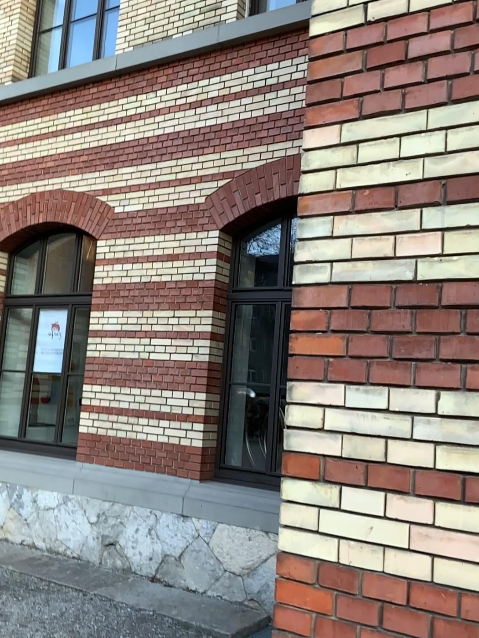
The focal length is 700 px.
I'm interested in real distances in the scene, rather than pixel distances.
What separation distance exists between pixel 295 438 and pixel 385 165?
0.83m

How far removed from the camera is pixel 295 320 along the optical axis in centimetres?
210

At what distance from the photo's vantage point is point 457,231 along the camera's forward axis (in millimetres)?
1870

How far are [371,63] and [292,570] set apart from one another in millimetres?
1491

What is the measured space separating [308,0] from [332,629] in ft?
6.22

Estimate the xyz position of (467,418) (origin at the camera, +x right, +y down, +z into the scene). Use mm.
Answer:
(568, 250, 1782)

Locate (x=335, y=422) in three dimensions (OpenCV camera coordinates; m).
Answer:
(0.27, 0.29, 1.99)

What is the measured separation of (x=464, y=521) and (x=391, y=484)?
20 centimetres

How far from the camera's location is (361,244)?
2.02 meters

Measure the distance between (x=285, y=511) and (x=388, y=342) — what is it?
0.57 metres

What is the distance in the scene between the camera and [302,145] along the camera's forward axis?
2198 millimetres

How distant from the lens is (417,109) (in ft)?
6.52

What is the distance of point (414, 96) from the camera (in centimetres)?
200

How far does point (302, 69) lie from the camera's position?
7.64 ft

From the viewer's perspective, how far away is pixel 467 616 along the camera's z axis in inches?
67.9

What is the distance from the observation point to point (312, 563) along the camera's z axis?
196cm

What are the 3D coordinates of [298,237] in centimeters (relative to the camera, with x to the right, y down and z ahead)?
(18, -25, 212)
